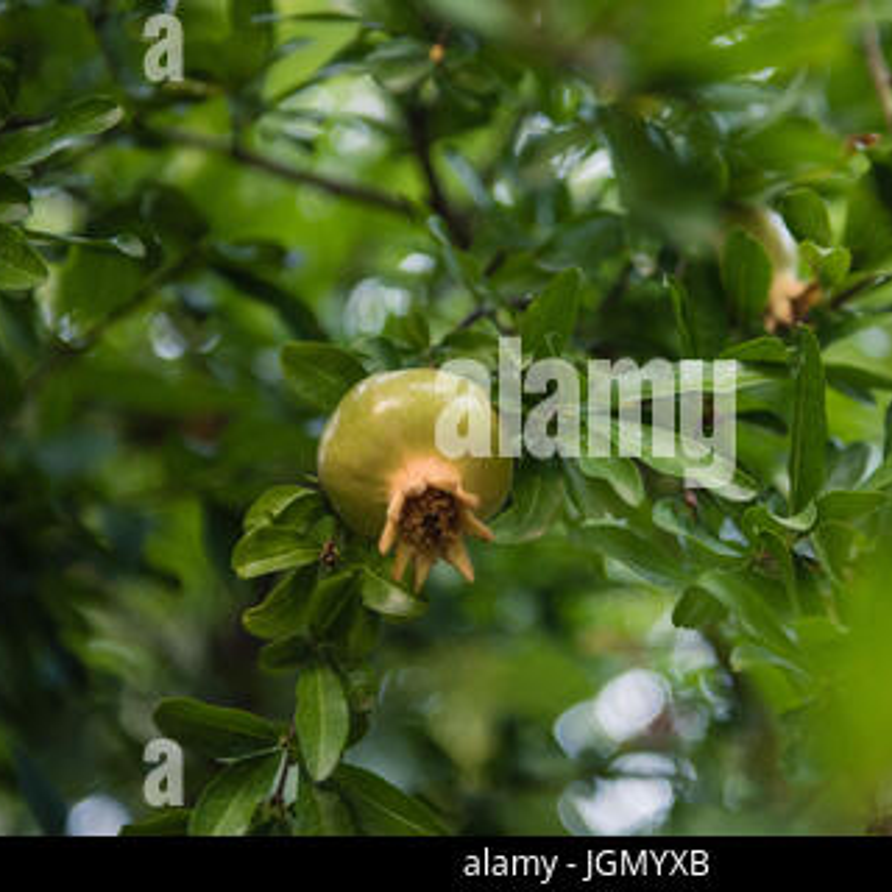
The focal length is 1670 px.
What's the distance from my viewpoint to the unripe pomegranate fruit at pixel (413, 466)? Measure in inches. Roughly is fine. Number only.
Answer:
21
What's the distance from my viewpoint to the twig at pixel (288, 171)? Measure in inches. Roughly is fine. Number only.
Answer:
30
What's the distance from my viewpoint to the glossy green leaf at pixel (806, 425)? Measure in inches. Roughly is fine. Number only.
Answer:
22
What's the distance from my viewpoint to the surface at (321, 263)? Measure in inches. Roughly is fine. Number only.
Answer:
38
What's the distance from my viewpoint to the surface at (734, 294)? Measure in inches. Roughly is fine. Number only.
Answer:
24
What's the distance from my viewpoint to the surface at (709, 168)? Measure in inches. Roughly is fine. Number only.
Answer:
24
